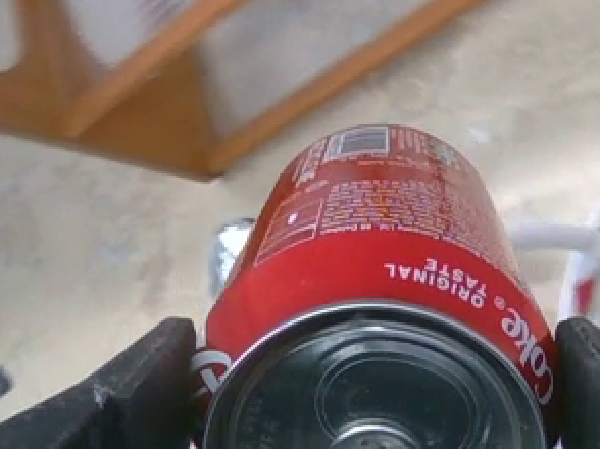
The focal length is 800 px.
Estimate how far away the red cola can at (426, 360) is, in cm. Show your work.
True span ~ 5.7 cm
Opposite edges: (197, 377), (551, 352)
Span in the image = sqrt((551 - 197)**2 + (377 - 352)**2) = 355 px
Depth = focal length * true span / span in the image = 800 * 5.7 / 355 = 12.8 cm
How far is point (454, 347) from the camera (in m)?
0.12
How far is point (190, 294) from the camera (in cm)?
68.7
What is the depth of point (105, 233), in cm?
76.1
